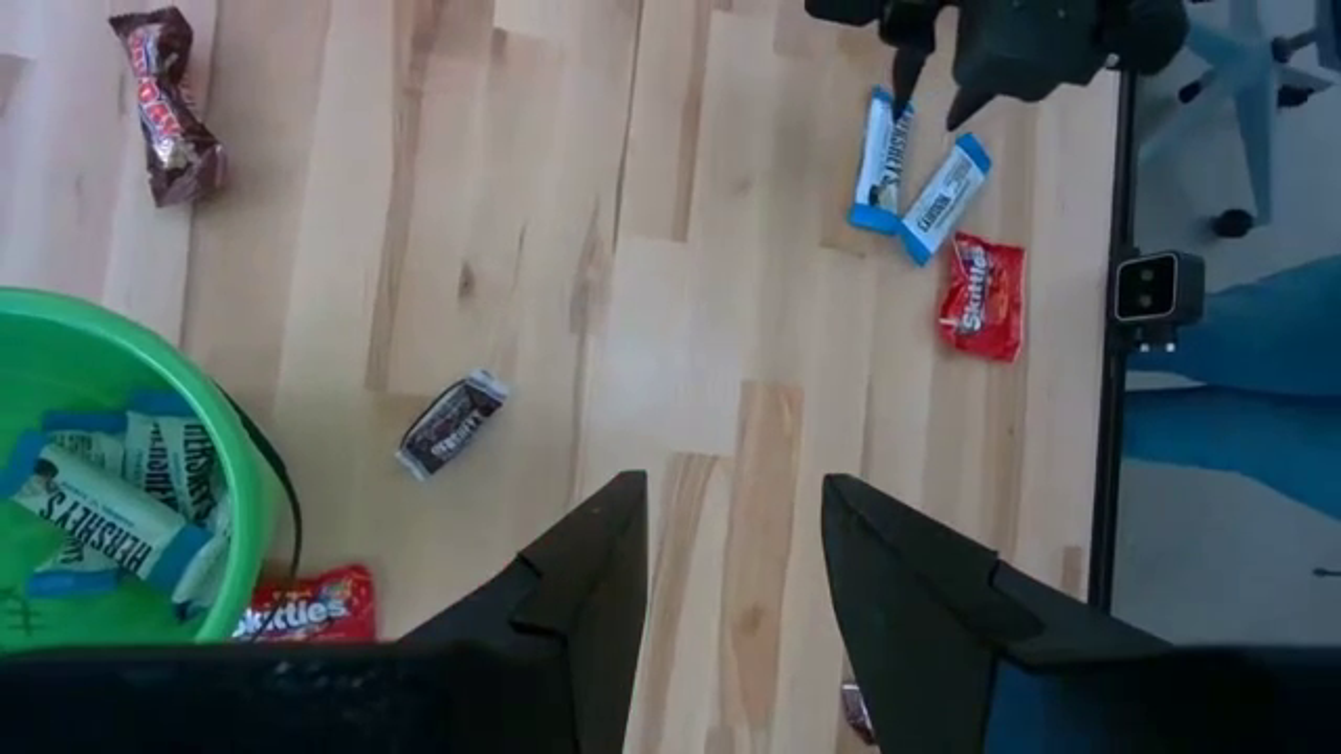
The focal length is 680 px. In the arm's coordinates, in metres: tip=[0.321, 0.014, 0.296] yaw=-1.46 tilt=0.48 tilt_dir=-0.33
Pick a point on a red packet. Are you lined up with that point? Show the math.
Red packet: pixel (304, 614)
Where the gripper would land: (585, 459)
Gap right in the image ≈ -0.148 m
Gap up in the image ≈ -0.080 m
Image right, in the arm's axes = (cos(yaw), sin(yaw)) = (cos(-1.46), sin(-1.46)) = (0.111, -0.994)
Image up, in the arm's axes = (-sin(yaw), cos(yaw)) = (0.994, 0.111)
Move = gap right × image right + gap up × image up = -0.148 × (0.111, -0.994) + (-0.080) × (0.994, 0.111) = (-0.096, 0.138) m
New position = tip + move = (0.321, 0.014) + (-0.096, 0.138) = (0.225, 0.152) m
Length of the move = √((-0.096)² + 0.138²) = 0.168 m
Lined up (within 0.02 m)? 0.168 ≥ 0.02, so no
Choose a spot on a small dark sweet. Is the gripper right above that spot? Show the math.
Small dark sweet: pixel (451, 426)
Where the gripper would land: (585, 459)
Gap right in the image ≈ -0.074 m
Gap up in the image ≈ 0.018 m
Image right, in the arm's axes = (cos(yaw), sin(yaw)) = (cos(-1.46), sin(-1.46)) = (0.111, -0.994)
Image up, in the arm's axes = (-sin(yaw), cos(yaw)) = (0.994, 0.111)
Move = gap right × image right + gap up × image up = -0.074 × (0.111, -0.994) + 0.018 × (0.994, 0.111) = (0.010, 0.076) m
New position = tip + move = (0.321, 0.014) + (0.010, 0.076) = (0.331, 0.090) m
Length of the move = √(0.010² + 0.076²) = 0.077 m
Lined up (within 0.02 m)? 0.077 ≥ 0.02, so no
